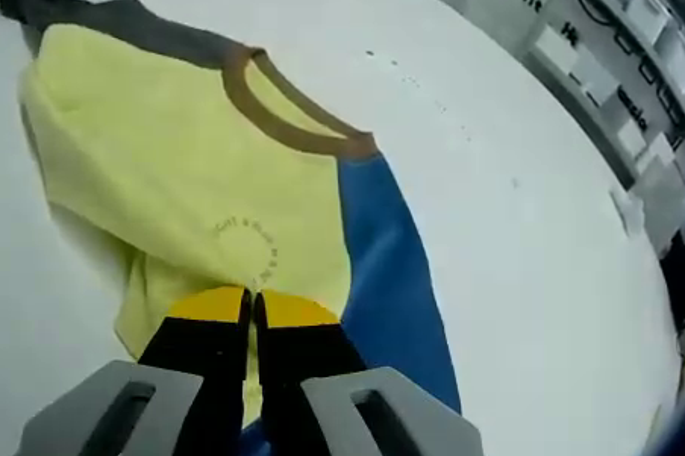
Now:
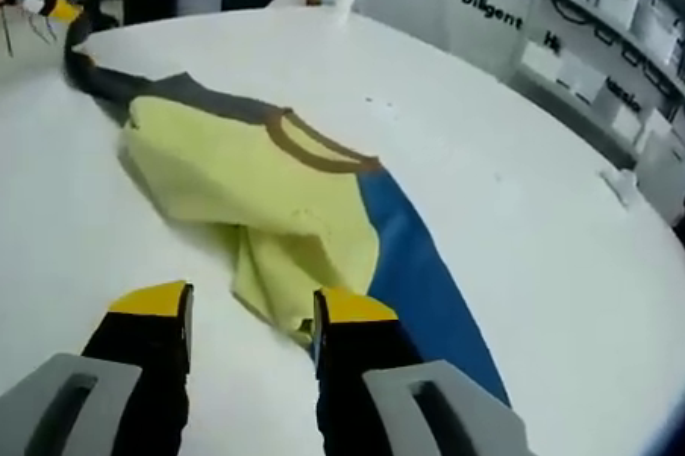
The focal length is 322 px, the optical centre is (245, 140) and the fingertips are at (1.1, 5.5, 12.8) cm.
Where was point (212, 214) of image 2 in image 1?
[103, 220]
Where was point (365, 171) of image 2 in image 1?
[352, 155]
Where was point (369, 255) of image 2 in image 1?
[337, 298]
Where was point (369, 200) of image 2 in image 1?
[348, 200]
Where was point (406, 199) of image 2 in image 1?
[404, 204]
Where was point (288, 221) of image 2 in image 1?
[209, 245]
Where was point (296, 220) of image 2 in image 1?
[225, 238]
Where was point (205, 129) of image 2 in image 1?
[133, 75]
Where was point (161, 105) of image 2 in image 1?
[80, 37]
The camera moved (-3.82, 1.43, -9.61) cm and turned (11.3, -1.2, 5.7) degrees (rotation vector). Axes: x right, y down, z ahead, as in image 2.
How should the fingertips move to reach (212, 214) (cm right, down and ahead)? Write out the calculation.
In image 1: (103, 220)
Lens distortion: too large to triangulate
Depth ~ 22.2 cm
Right of the camera = (x - centre x) * depth / focal length = (212 - 245) * 22.2 / 322 = -2.3 cm
Down from the camera = (y - centre y) * depth / focal length = (214 - 140) * 22.2 / 322 = 5.1 cm
From the fingertips = (right, down, depth) - fingertips = (-2.3, 5.1, 22.2) - (1.1, 5.5, 12.8) = (-3.4, -0.4, 9.4) cm
If I closed now, would that point be between the fingertips? no
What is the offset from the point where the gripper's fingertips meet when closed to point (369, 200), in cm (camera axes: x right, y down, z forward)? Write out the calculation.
In image 1: (348, 200)
Lens distortion: small
With the camera's turn undone = (348, 200) rotated by (-11.3, 1.2, -5.7) degrees = (371, 258)
Parallax in y = 258 - 200 = 58 px
Pixels from centre = 258 - 140 = 118 px
Depth = (focal length * move down - pixels from centre * move ahead) / parallax = (322 * 1.43 - 118 * (-9.61)) / 58 = (460.46 - (-1133.98)) / 58 = 1594.44 / 58 = 27.5 cm
Right of the camera ~ 11.3 cm
Down from the camera ~ 5.5 cm
From the fingertips = (right, down, depth) - fingertips = (11.3, 5.5, 27.5) - (1.1, 5.5, 12.8) = (10.2, 0.0, 14.7) cm
If I closed now, would that point be between the fingertips? no
